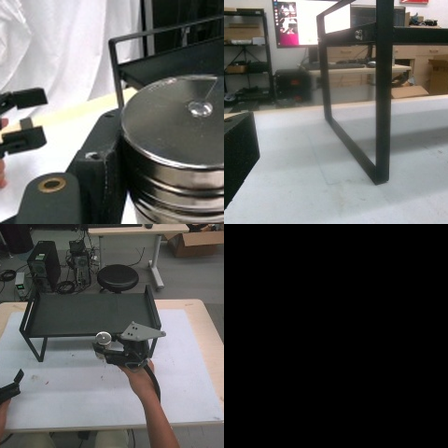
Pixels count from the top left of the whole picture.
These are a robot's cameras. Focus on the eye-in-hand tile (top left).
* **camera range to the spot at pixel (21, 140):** 34 centimeters
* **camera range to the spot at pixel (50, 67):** 179 centimeters
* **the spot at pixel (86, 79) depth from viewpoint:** 180 centimeters
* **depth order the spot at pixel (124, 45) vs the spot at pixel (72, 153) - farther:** the spot at pixel (124, 45)
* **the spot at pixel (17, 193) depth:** 42 centimeters
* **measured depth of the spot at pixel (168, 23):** 200 centimeters
